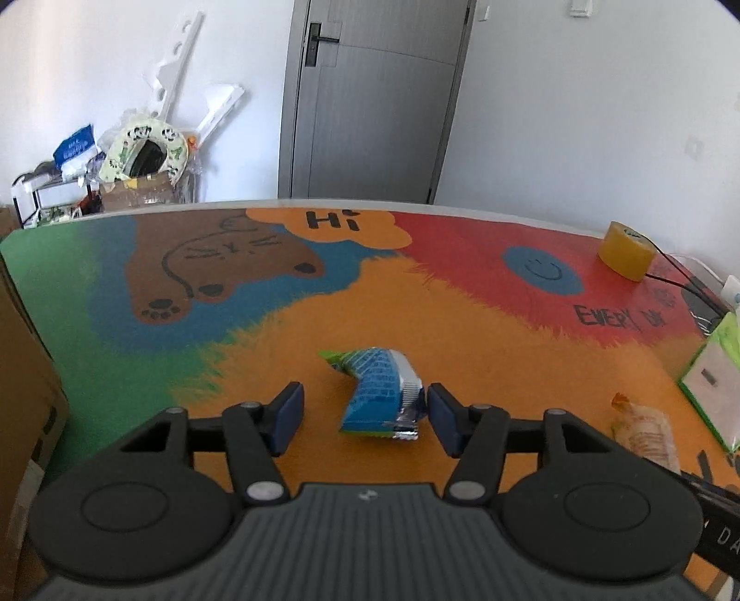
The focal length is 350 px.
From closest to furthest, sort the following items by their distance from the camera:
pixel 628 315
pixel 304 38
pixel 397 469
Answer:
pixel 397 469 → pixel 628 315 → pixel 304 38

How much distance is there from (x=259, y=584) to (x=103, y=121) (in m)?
2.02

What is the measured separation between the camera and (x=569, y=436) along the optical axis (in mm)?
84

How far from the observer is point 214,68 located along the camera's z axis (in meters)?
1.21

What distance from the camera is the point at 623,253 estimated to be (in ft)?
1.16

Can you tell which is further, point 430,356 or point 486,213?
point 486,213

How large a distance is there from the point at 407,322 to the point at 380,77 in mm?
1657

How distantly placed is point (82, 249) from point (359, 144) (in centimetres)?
161.9

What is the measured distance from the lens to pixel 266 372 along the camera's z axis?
7.11 inches

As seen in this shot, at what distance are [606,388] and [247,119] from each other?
5.679ft

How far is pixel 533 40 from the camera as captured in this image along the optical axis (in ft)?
2.92

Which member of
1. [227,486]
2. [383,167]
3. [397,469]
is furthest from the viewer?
[383,167]

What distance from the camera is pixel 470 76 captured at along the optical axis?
1373 mm

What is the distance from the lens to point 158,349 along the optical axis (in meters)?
0.18

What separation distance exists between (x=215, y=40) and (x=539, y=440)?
5.942 feet

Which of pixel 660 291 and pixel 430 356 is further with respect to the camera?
pixel 660 291

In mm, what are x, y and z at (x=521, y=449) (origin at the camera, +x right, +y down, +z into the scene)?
(49, 45, 96)

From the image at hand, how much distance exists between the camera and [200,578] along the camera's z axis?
0.04m

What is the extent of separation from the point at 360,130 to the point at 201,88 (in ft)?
2.76

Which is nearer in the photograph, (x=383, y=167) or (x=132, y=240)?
(x=132, y=240)

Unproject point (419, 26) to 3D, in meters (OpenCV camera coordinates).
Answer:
(0.253, -1.393, 1.258)

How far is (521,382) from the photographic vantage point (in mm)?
199

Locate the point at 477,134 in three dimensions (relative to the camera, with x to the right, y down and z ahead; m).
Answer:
(0.506, -0.805, 1.390)
